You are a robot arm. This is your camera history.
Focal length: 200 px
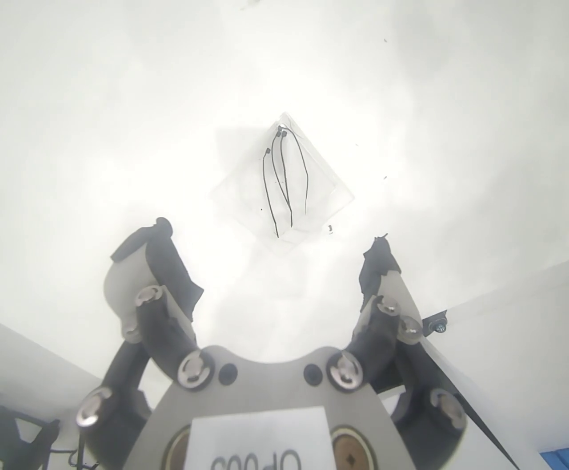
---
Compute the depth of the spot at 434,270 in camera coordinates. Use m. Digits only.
0.258
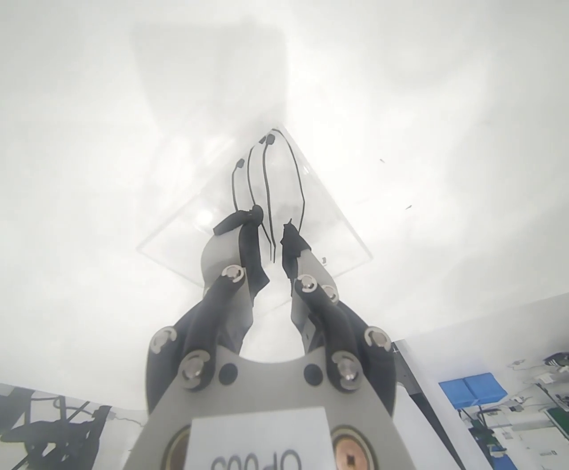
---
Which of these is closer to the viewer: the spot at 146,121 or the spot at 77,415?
spot at 146,121
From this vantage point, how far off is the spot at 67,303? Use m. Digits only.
0.191
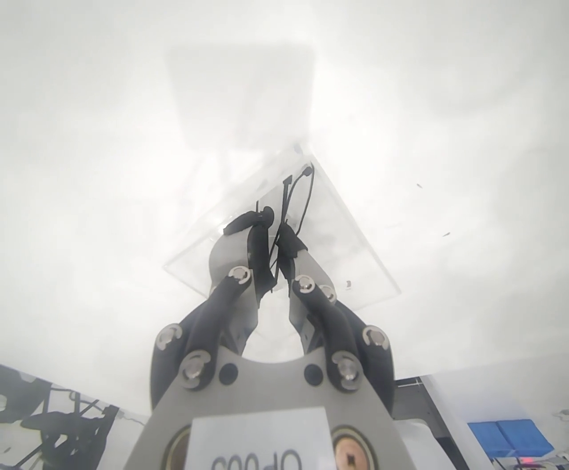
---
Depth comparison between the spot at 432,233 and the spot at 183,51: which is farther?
spot at 432,233
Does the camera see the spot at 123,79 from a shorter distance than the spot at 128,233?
Yes
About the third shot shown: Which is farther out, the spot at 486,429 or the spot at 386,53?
spot at 486,429
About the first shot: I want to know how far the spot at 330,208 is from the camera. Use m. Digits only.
0.224
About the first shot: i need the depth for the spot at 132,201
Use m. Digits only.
0.222
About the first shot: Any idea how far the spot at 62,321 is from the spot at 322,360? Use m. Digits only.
0.418
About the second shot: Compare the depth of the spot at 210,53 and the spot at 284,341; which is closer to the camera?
spot at 210,53
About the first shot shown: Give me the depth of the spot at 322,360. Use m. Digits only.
0.063
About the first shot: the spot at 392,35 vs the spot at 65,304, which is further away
spot at 65,304
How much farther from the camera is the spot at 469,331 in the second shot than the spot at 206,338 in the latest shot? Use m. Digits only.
1.762
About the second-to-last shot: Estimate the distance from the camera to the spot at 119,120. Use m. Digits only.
0.106
